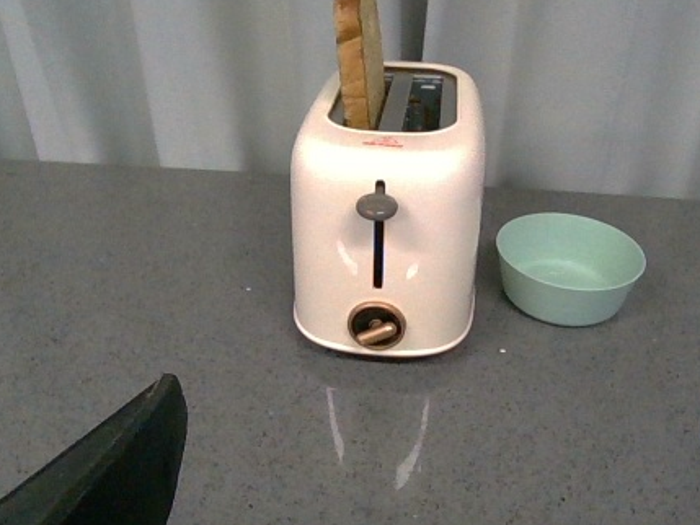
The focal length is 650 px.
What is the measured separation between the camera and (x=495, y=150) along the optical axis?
0.723 metres

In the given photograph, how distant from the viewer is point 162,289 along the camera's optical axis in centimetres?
56.0

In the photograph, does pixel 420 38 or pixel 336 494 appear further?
pixel 420 38

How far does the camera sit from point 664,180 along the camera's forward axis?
71.0 centimetres

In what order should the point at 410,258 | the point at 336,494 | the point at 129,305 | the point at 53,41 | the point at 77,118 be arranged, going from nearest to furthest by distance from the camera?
the point at 336,494
the point at 410,258
the point at 129,305
the point at 53,41
the point at 77,118

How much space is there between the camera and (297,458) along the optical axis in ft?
1.310

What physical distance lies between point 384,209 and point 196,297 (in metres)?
0.230

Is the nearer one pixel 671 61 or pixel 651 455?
pixel 651 455

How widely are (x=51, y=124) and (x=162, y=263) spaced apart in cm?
27.7

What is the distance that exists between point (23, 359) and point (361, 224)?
0.898ft

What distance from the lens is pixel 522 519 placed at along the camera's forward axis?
359 mm

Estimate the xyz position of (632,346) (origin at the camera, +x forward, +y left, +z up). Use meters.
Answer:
(0.488, -0.217, -0.064)

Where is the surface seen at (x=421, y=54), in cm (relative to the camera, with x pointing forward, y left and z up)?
(65.8, -7.3, 21.1)

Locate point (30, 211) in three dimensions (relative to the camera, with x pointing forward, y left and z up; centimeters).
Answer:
(69.1, 33.2, 5.3)

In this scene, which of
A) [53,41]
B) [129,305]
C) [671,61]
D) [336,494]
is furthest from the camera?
[53,41]

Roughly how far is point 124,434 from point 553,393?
40.4cm

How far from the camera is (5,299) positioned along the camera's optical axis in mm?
549

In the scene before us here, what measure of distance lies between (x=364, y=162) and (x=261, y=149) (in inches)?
15.42

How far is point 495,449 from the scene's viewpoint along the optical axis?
0.404 m

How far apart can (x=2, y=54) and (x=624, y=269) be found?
0.680 m

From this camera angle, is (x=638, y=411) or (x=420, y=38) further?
(x=420, y=38)

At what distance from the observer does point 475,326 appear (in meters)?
0.510

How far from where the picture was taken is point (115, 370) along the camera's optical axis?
0.470m
